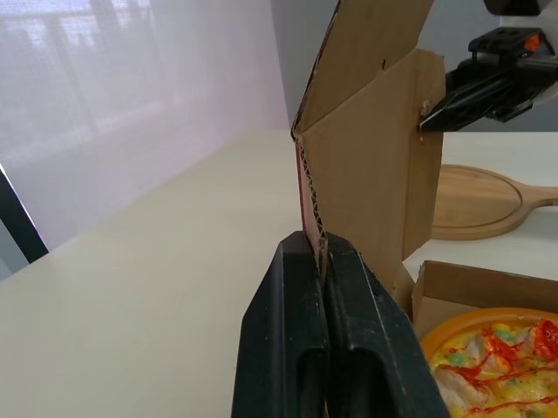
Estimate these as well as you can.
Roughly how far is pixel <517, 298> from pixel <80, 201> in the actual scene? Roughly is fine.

29 in

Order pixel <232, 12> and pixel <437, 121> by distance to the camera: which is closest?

pixel <437, 121>

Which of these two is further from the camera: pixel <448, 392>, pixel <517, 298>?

pixel <517, 298>

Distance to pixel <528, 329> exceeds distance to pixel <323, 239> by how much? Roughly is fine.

7 in

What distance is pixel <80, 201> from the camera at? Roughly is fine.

27 in

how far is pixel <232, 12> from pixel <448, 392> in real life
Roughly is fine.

36 in

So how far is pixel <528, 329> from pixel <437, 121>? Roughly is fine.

7 in

